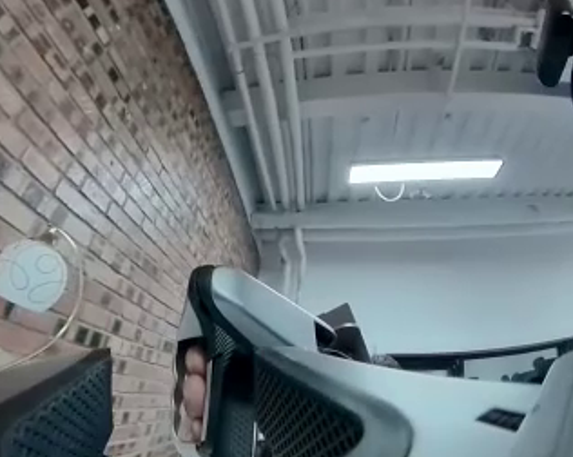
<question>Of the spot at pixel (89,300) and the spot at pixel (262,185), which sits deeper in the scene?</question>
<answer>The spot at pixel (262,185).</answer>
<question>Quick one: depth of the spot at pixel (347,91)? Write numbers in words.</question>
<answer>Six feet.</answer>
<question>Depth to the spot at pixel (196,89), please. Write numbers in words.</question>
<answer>Four feet.</answer>
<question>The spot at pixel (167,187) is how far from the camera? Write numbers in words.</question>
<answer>Three feet.</answer>
